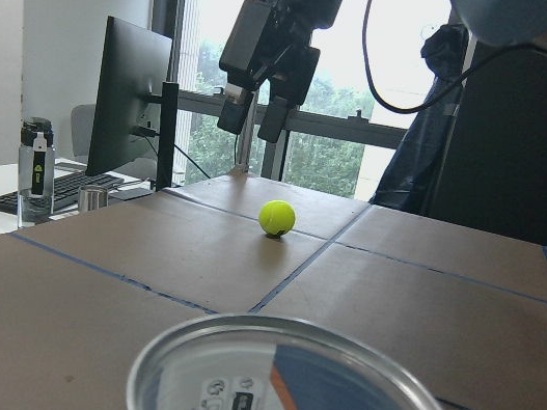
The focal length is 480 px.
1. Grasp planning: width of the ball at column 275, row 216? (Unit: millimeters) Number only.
67
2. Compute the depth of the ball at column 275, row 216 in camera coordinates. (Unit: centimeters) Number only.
87.7
